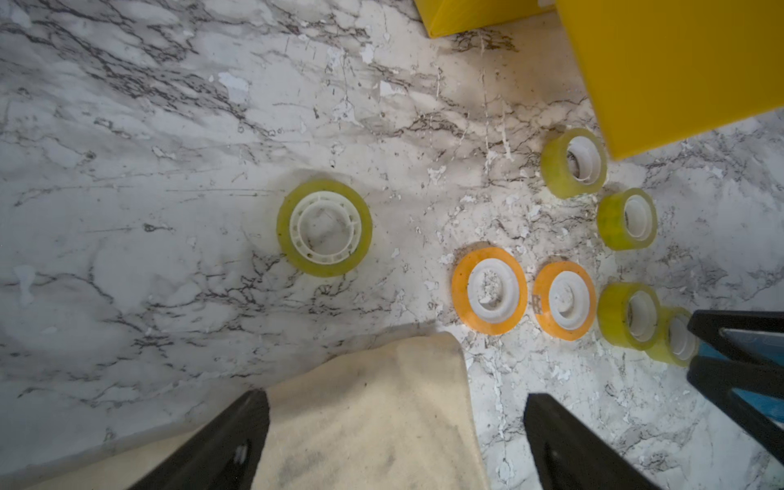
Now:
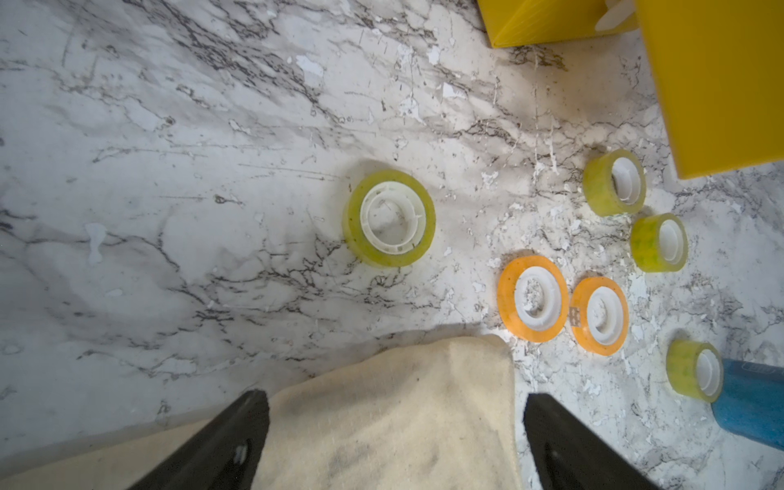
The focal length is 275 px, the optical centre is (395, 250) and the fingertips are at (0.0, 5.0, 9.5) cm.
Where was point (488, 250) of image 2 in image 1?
[439, 247]
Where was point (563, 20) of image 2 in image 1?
[499, 2]
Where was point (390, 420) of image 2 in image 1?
[341, 426]
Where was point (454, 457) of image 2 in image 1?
[412, 455]
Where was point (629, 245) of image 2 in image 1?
[596, 224]
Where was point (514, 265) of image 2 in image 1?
[466, 259]
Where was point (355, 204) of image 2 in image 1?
[283, 219]
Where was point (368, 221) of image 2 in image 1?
[302, 233]
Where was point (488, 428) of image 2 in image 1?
[445, 424]
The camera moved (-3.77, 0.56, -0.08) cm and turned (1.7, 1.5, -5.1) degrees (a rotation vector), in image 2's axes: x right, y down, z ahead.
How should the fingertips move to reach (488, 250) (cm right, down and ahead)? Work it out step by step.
Same point in image 1: (439, 247)
Lens distortion: small
Corrected for the turn = (439, 247) rotated by (-1.7, -1.5, 5.1) degrees = (431, 259)
Shift in x = 431 - 488 = -57 px
Pixels from centre = 431 - 395 = 36 px
Depth = (focal length * move right - pixels from centre * move ahead) / shift = (275 * (-3.77) - 36 * (-0.08)) / (-57) = (-1036.75 - (-2.88)) / (-57) = -1033.87 / (-57) = 18.1 cm
Right of the camera = (x - centre x) * depth / focal length = (488 - 395) * 18.1 / 275 = 6.1 cm
Down from the camera = (y - centre y) * depth / focal length = (250 - 250) * 18.1 / 275 = 0.0 cm
From the fingertips = (right, down, depth) - fingertips = (6.1, 0.0, 18.1) - (0.0, 5.0, 9.5) = (6.1, -5.0, 8.6) cm
If I closed now, would that point be between the fingertips? no
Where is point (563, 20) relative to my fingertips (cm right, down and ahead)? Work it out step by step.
Same point in image 1: (499, 2)
Lens distortion: small
Corrected for the turn = (499, 2) rotated by (-1.7, -1.5, 5.1) degrees = (509, 28)
Shift in x = 509 - 563 = -54 px
Pixels from centre = 509 - 395 = 114 px
Depth = (focal length * move right - pixels from centre * move ahead) / shift = (275 * (-3.77) - 114 * (-0.08)) / (-54) = (-1036.75 - (-9.12)) / (-54) = -1027.63 / (-54) = 19.0 cm
Right of the camera: about 11.6 cm
Down from the camera: about -14.9 cm
From the fingertips = (right, down, depth) - fingertips = (11.6, -14.9, 19.0) - (0.0, 5.0, 9.5) = (11.6, -19.9, 9.5) cm
If I closed now, would that point be between the fingertips? no
